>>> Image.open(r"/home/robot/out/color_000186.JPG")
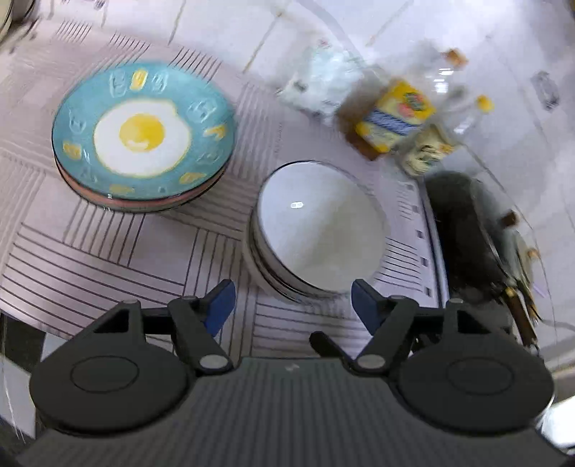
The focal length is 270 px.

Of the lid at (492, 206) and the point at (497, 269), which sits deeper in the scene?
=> The lid at (492, 206)
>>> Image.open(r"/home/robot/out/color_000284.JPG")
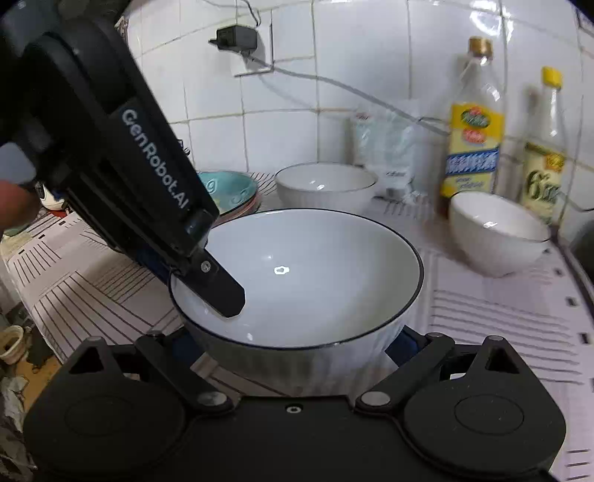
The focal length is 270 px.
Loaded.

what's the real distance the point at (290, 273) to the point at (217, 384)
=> 8.7 centimetres
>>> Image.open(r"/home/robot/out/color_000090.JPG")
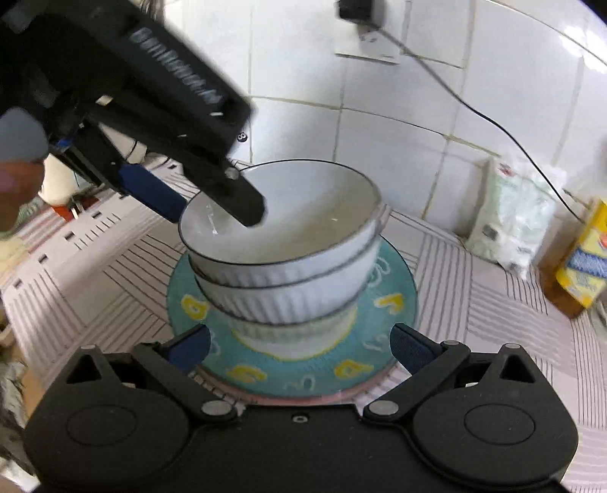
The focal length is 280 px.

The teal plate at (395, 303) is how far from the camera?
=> 22.0 centimetres
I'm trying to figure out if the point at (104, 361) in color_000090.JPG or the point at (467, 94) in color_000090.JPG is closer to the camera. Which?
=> The point at (104, 361) in color_000090.JPG
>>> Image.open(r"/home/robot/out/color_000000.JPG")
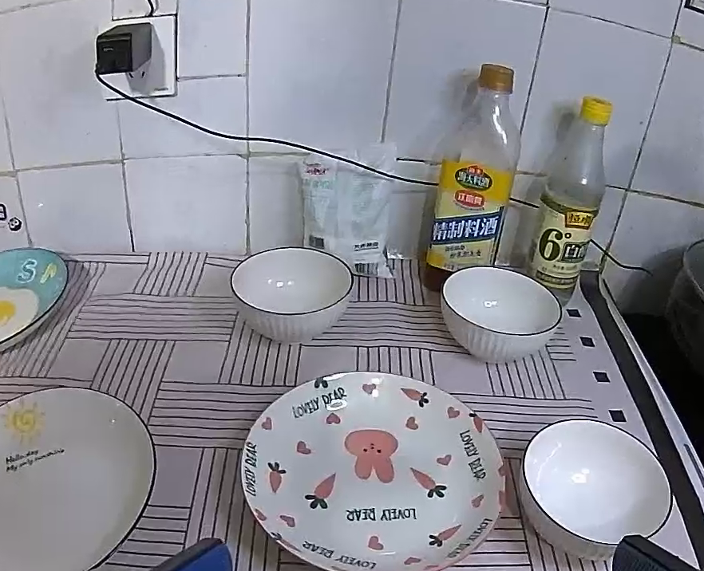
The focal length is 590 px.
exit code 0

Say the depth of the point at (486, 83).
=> 56.8 centimetres
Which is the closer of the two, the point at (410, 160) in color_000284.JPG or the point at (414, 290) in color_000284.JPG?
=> The point at (414, 290) in color_000284.JPG
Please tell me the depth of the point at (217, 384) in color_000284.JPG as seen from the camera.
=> 16.1 centimetres
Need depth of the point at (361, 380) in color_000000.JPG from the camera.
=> 51.0 centimetres
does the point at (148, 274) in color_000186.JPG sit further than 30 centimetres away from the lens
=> Nope
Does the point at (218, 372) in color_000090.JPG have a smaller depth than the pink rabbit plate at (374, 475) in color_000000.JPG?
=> Yep
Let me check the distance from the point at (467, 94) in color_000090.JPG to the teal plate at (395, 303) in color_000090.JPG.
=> 27.2 centimetres
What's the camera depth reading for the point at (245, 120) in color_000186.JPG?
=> 36.3 centimetres
